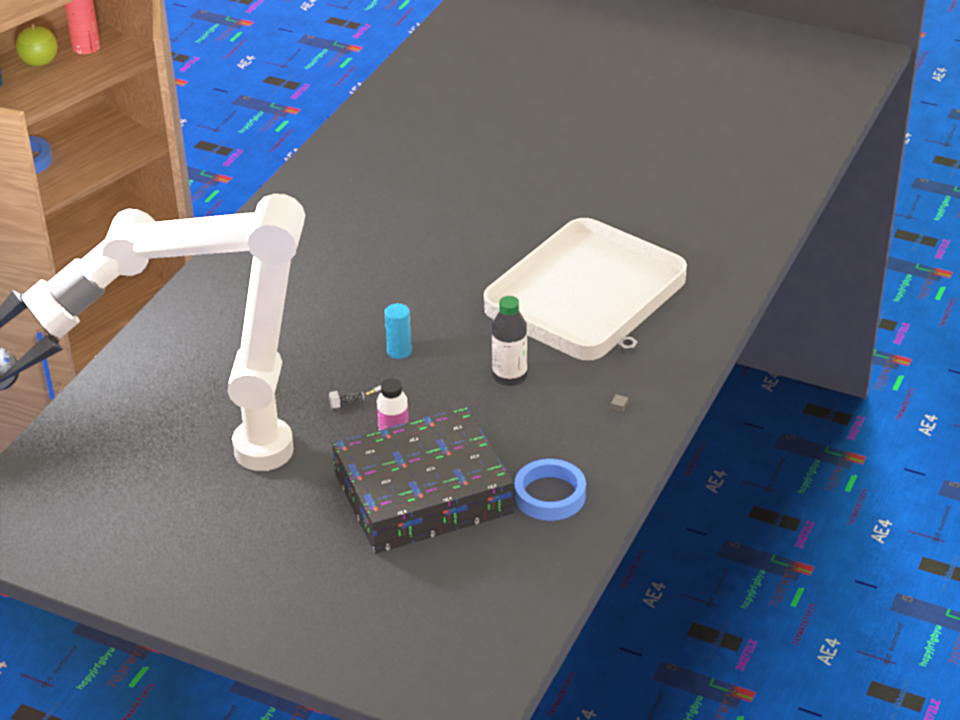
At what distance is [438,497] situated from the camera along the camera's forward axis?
2583mm

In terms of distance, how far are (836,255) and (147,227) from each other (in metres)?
1.775

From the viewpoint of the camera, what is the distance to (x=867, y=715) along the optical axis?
346.3cm

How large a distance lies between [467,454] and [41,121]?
5.227ft

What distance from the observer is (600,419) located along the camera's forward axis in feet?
9.153

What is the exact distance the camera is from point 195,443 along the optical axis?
276.5 cm

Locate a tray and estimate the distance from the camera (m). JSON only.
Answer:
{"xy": [588, 287], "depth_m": 3.028}

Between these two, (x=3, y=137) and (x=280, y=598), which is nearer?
(x=280, y=598)

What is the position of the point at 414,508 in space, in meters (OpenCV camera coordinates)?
(-0.088, 0.199, 2.567)

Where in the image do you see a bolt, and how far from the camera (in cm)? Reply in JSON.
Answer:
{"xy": [344, 399], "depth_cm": 280.8}

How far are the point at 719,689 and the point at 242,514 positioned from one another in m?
1.221

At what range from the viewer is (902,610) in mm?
3658

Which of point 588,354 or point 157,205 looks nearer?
point 588,354

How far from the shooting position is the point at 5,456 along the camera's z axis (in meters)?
2.750

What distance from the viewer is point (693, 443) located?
4.033 meters

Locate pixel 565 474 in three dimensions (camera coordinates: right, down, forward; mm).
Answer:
(120, 160, 2684)

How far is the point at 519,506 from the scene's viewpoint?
2.648 meters

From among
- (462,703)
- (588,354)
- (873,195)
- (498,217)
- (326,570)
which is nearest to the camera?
(462,703)

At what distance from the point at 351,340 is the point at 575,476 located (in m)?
0.472
